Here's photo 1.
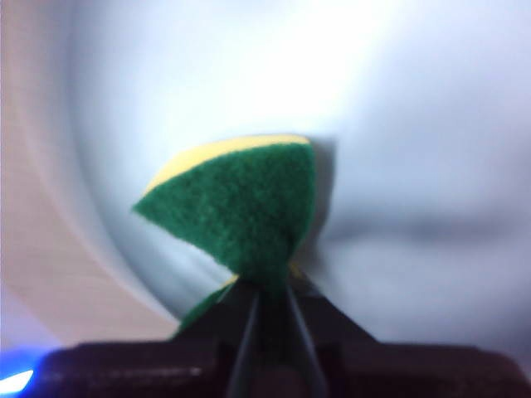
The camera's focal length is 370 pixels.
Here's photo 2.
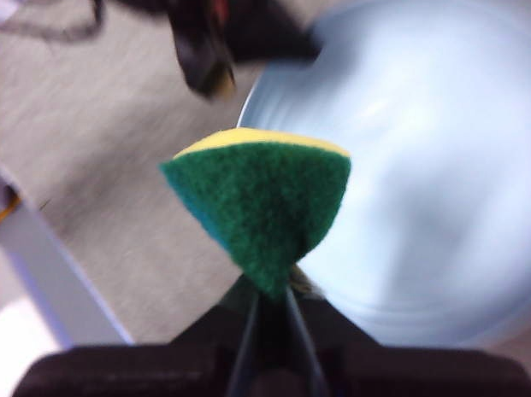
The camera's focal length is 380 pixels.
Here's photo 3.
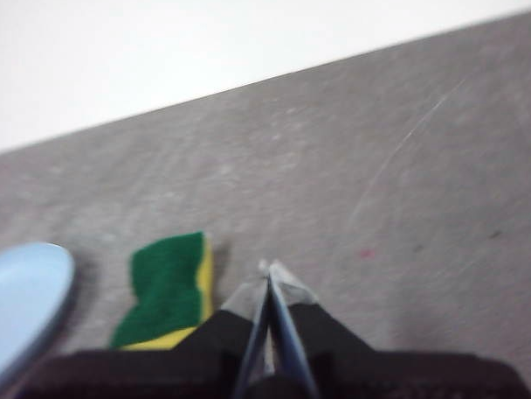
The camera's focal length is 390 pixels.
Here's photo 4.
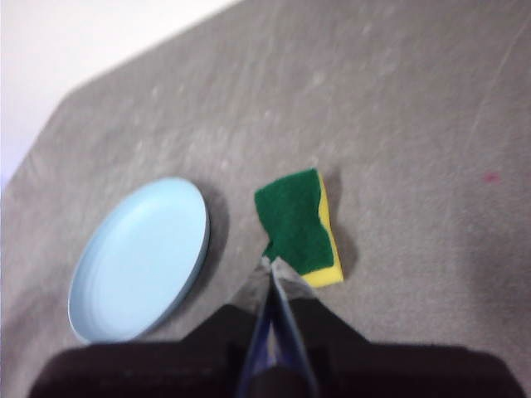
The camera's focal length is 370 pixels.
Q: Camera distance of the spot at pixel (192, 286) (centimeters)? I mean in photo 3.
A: The depth is 28.5cm.
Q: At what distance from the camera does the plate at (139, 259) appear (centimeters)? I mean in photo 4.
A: The camera is 43.6cm from the plate at (139, 259).
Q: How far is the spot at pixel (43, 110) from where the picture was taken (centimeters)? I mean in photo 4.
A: It's roughly 97.5cm from the lens.
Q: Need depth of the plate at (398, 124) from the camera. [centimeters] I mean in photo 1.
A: The plate at (398, 124) sits about 15.0cm away.
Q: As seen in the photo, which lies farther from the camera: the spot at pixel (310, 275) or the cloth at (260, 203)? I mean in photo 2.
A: The farther one is the spot at pixel (310, 275).
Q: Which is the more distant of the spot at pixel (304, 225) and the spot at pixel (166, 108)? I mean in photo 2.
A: The spot at pixel (166, 108) is further away.
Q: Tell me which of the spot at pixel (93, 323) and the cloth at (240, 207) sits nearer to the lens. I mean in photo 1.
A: I'd say the cloth at (240, 207).
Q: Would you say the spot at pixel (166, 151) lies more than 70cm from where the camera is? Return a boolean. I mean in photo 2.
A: false
